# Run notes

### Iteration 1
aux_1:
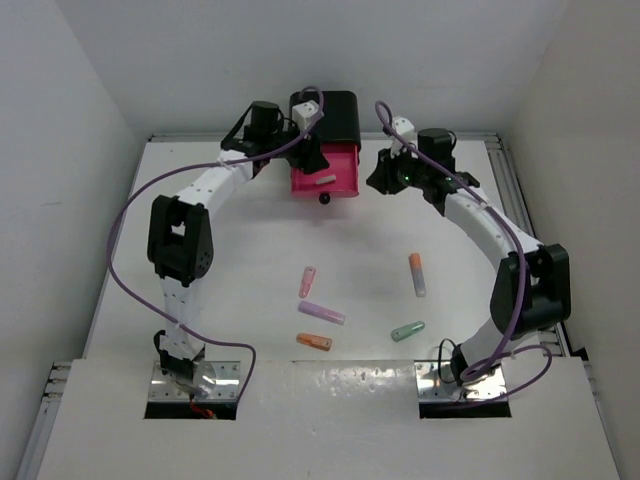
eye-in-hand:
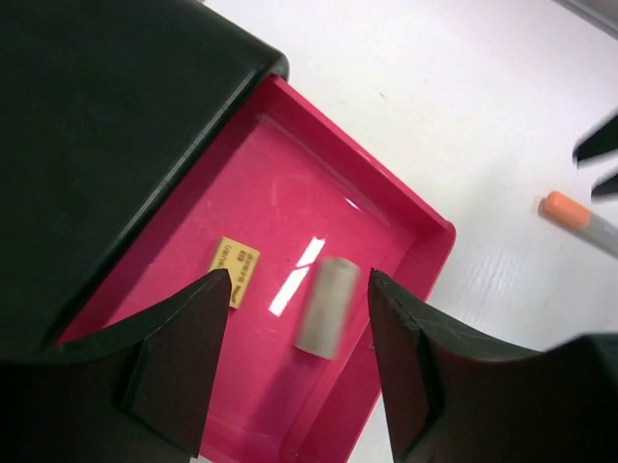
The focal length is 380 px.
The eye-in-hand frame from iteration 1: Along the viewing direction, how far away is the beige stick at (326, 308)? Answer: Looks like 8.3in.
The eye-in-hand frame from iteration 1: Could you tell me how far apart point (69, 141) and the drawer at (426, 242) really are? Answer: Best guess: 7.6in.

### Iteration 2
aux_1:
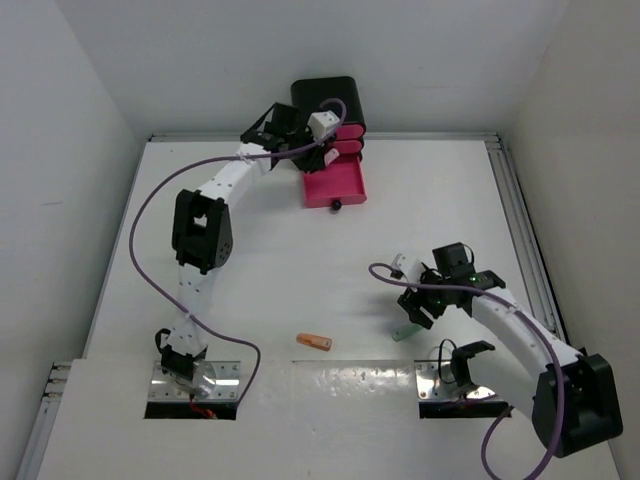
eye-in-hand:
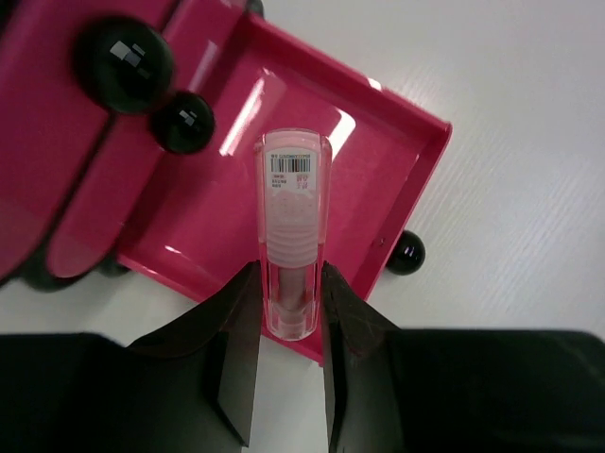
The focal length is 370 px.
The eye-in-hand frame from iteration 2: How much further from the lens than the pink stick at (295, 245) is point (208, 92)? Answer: Approximately 4.6in.
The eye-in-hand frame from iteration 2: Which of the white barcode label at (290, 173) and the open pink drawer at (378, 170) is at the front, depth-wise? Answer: The white barcode label is nearer the lens.

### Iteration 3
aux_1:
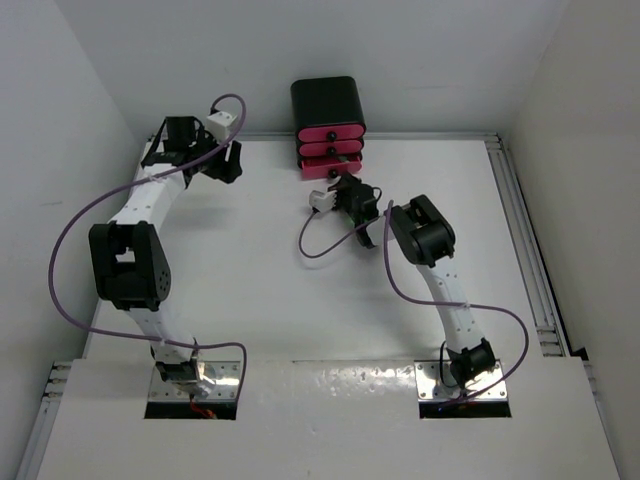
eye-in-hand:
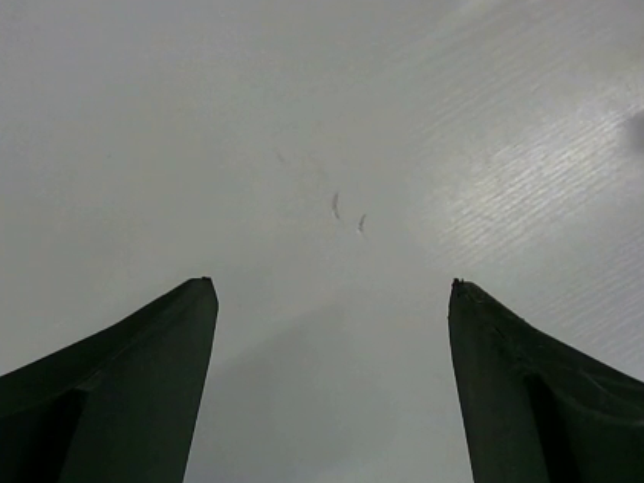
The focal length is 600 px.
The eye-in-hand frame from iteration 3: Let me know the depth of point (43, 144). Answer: The depth is 12.9in.
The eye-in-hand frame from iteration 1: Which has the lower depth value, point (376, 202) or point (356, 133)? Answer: Point (376, 202).
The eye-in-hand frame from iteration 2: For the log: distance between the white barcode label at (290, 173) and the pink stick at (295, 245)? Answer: About 1.1in, straight-line.
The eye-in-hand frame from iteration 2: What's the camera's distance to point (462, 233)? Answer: Close to 10.5in.
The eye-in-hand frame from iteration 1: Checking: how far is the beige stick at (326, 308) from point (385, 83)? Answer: Best guess: 11.4in.
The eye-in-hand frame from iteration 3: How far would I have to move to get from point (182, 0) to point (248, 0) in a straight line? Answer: Best guess: 1.4in.
